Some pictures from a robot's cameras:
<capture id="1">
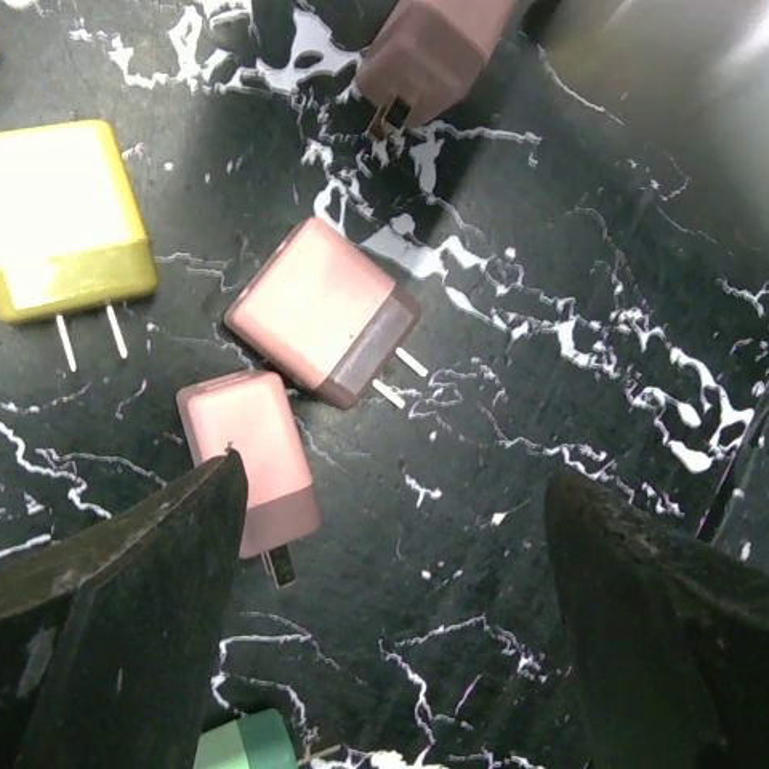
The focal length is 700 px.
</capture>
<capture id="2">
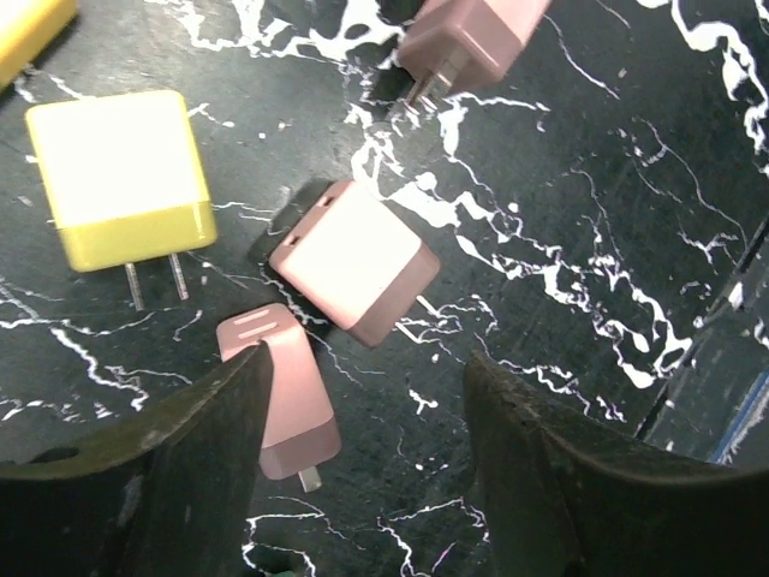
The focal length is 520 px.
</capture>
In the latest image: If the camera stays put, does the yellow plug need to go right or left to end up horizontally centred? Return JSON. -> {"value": "right"}
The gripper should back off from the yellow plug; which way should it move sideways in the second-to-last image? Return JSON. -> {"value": "right"}
